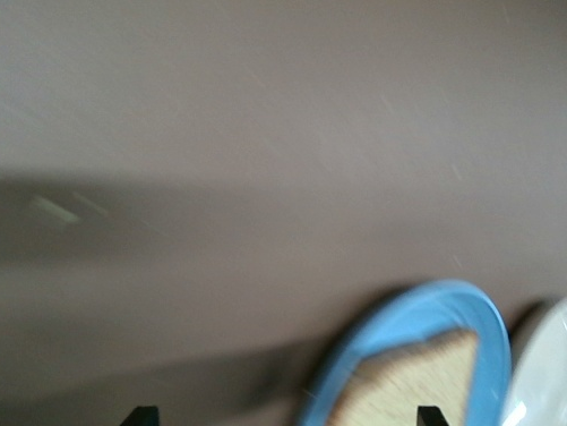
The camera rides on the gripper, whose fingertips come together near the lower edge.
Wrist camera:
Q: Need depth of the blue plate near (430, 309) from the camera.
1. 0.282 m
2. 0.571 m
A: 1. 0.282 m
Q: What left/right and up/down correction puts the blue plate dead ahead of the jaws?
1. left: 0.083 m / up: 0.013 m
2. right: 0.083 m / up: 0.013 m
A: 2. right: 0.083 m / up: 0.013 m
